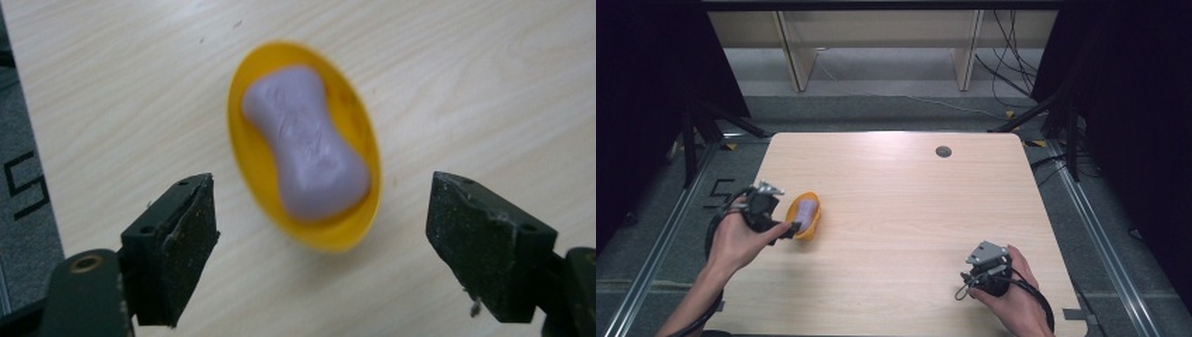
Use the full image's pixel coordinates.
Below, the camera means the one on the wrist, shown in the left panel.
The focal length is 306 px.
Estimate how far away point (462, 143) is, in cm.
21.5
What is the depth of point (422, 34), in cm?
24.2
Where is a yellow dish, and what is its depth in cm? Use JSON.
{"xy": [242, 150], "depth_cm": 16.9}
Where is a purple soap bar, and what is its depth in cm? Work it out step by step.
Position in the image: (305, 143)
Opposite edges: (269, 74), (338, 212)
Span in the image = sqrt((338 - 269)**2 + (212 - 74)**2) = 154 px
Real span ~ 8.7 cm
Distance = focal length * real span / span in the image = 306 * 8.7 / 154 = 17.3 cm
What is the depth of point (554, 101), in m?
0.219
